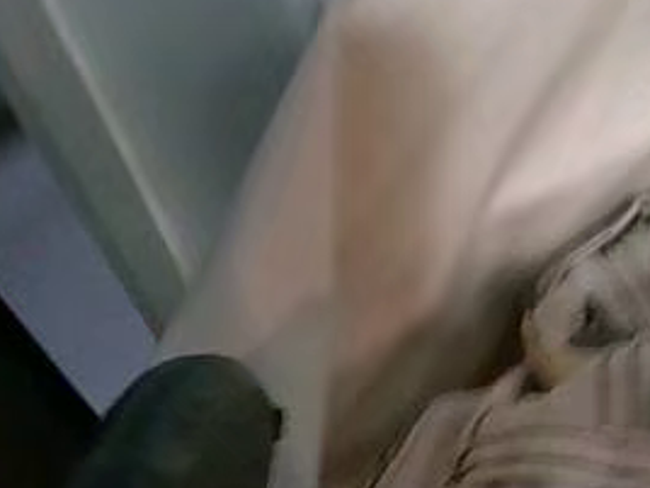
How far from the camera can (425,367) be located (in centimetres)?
19.4

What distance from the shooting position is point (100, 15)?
192 mm

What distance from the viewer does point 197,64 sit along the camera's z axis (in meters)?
0.182

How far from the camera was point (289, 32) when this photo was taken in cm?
16.8

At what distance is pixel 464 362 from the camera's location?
20.1cm

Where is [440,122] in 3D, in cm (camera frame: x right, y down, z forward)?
(2.0, -2.1, 17.6)

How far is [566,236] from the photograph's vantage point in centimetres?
20.4

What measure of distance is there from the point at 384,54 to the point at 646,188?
2.90 inches

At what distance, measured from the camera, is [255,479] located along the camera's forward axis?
9.4cm

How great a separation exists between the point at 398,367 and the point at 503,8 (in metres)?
0.069

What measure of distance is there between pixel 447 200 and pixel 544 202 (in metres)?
0.025

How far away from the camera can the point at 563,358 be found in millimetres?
188

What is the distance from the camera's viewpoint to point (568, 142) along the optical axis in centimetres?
19.4

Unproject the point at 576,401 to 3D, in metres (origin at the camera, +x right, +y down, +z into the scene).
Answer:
(0.041, 0.026, 0.157)

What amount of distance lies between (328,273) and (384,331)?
30 mm

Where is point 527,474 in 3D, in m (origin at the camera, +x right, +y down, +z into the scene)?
(0.030, 0.035, 0.145)
